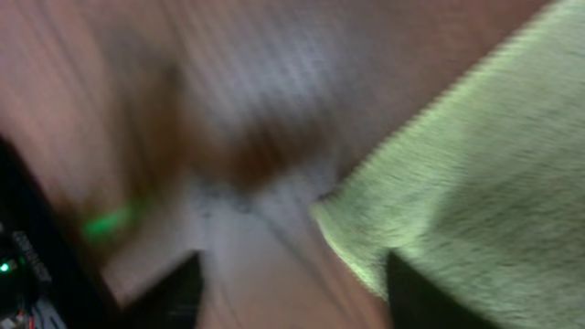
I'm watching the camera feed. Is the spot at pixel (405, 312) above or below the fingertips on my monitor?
below
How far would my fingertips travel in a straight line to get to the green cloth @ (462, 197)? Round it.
6cm
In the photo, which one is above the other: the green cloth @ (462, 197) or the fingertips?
the green cloth @ (462, 197)
